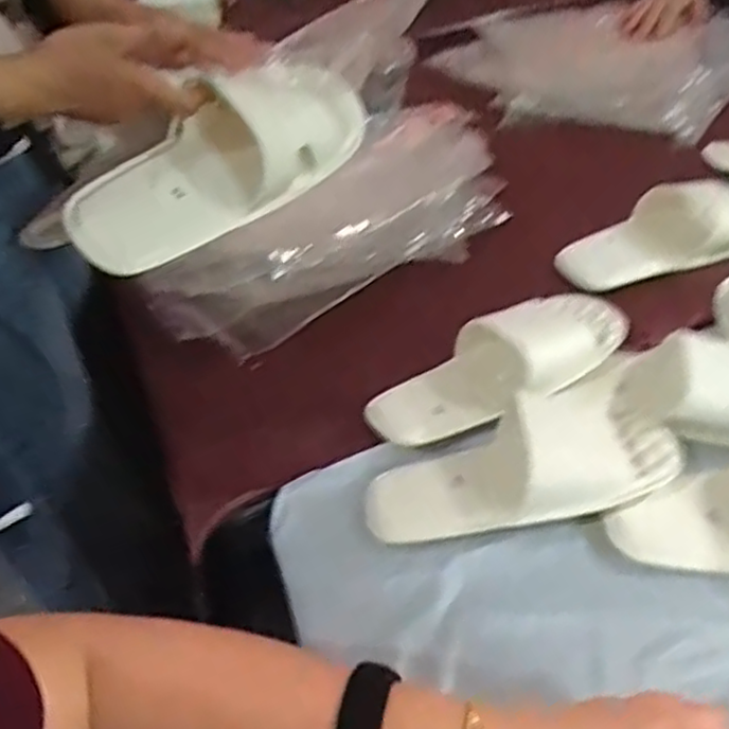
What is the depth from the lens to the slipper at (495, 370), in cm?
64.7
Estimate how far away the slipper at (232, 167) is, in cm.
61.8
